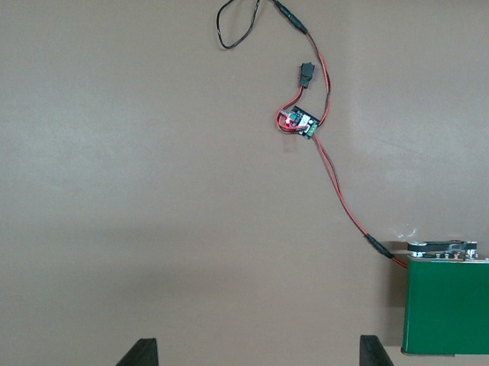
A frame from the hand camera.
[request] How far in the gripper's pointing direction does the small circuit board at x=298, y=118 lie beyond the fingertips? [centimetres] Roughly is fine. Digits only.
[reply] 41
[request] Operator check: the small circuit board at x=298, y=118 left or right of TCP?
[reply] right
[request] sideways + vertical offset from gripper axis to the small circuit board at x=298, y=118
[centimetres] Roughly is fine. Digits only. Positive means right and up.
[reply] 4, 18
